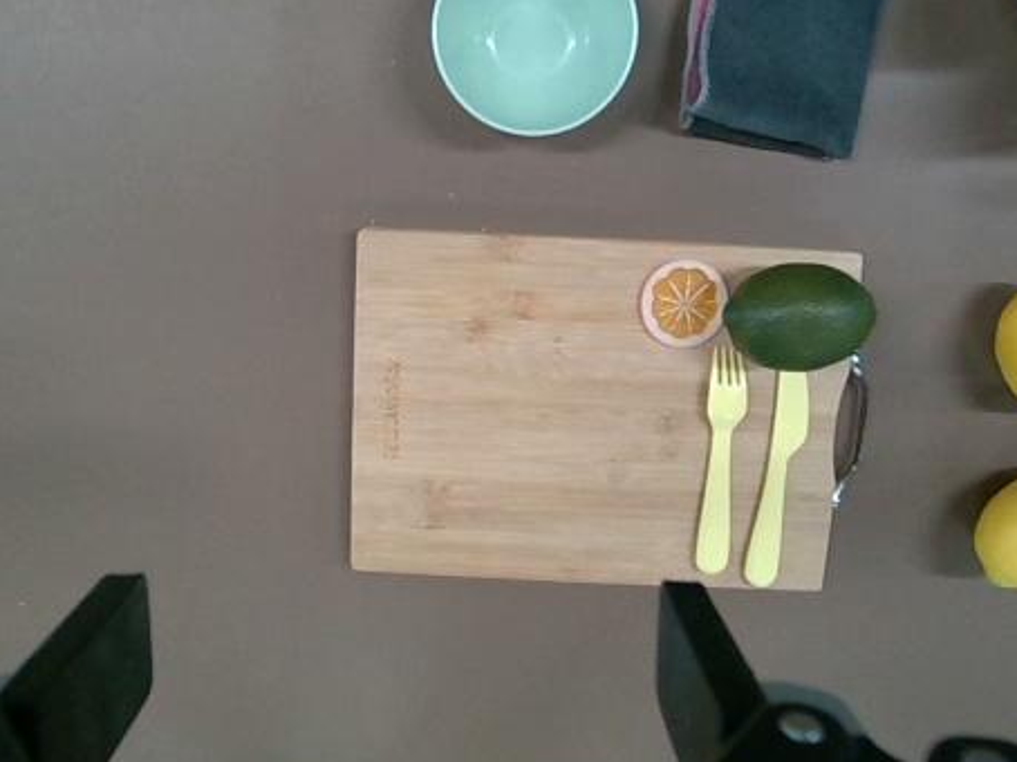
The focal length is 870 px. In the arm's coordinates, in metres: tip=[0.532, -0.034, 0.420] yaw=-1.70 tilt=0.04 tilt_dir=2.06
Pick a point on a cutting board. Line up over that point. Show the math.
Cutting board: at (534, 406)
Where the gripper would land: (465, 291)
Offset right in the picture: about 0.045 m
Offset up in the picture: about -0.078 m
Picture right, in the arm's axes = (cos(yaw), sin(yaw)) = (cos(-1.70), sin(-1.70)) = (-0.129, -0.992)
Picture up, in the arm's axes = (-sin(yaw), cos(yaw)) = (0.992, -0.129)
Move = offset right * picture right + offset up * picture up = 0.045 * (-0.129, -0.992) + (-0.078) * (0.992, -0.129) = (-0.083, -0.035) m
Target = tip + move = (0.532, -0.034) + (-0.083, -0.035) = (0.449, -0.069) m
Length of the move = sqrt((-0.083)^2 + (-0.035)^2) = 0.090 m
Lined up already (within 0.02 m)? 0.090 >= 0.02, so no
